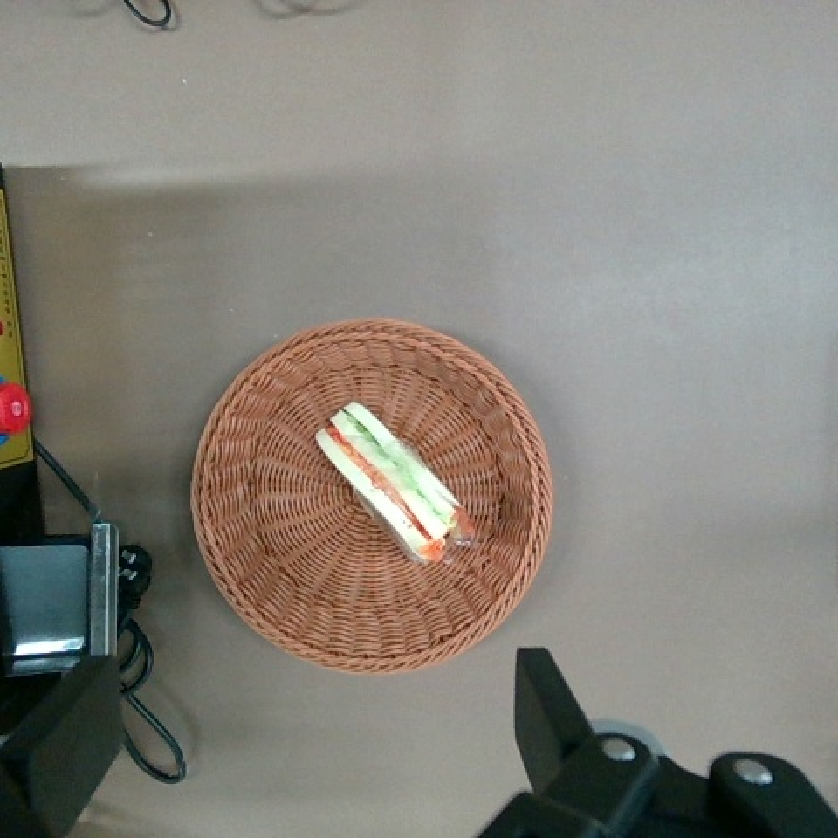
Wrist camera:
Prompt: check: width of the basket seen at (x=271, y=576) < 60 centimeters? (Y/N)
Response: Y

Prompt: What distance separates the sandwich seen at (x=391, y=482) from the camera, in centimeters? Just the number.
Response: 50.1

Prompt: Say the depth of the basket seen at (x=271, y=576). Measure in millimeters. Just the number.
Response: 591

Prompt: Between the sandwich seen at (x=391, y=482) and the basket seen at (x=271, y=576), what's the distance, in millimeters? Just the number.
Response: 167

